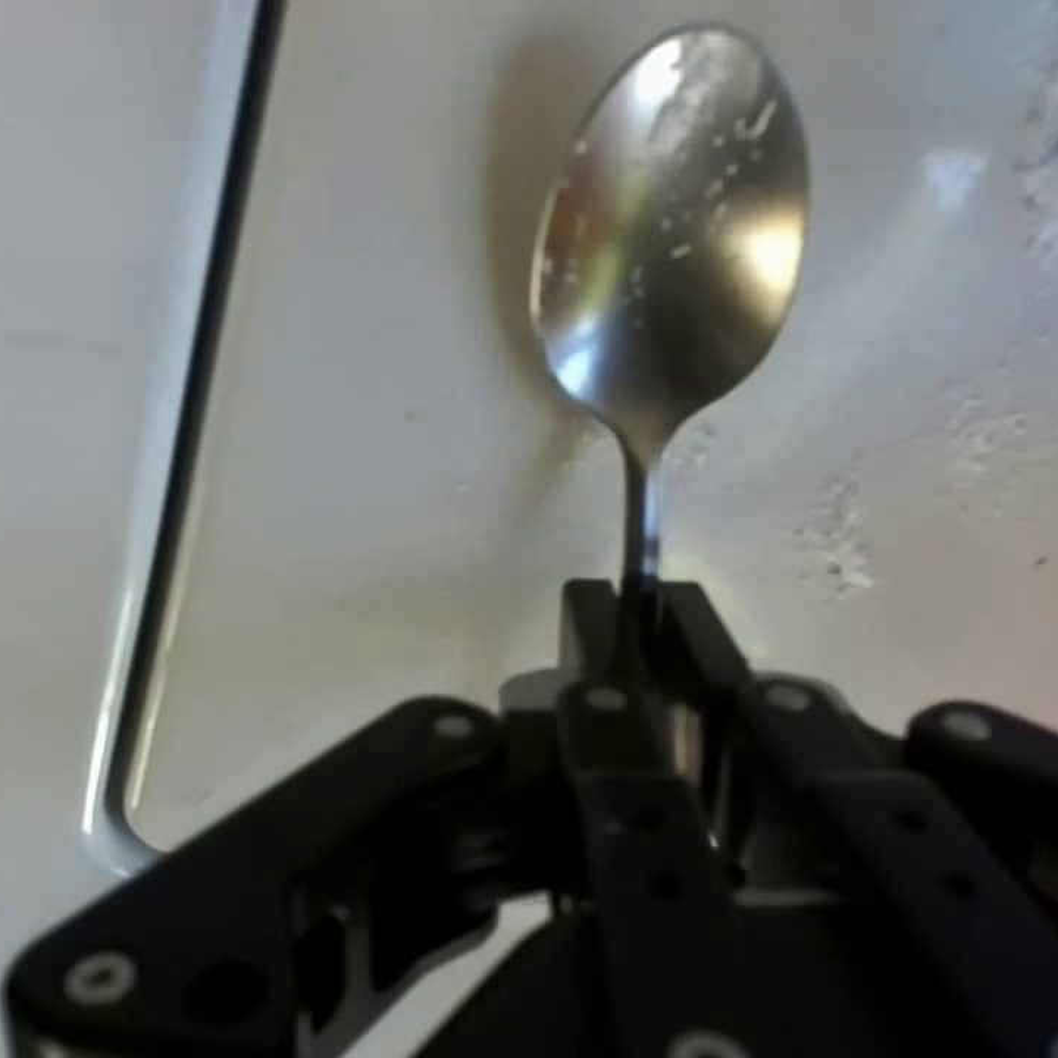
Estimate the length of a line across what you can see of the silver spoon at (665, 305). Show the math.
True size ≈ 3.6 cm
Edges: (536, 246), (767, 353)
Size in pixels = √((767 − 536)² + (353 − 246)²) = 255 px
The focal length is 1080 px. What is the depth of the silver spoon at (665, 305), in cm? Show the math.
Distance = focal length × true size / size in pixels = 1080 × 3.6 / 255 = 15.2 cm
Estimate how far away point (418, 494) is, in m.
0.166
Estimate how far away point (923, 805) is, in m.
0.100
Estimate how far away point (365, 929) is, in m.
0.106
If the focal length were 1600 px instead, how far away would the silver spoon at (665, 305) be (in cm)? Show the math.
Distance = focal length × true size / size in pixels = 1600 × 3.6 / 255 = 22.6 cm
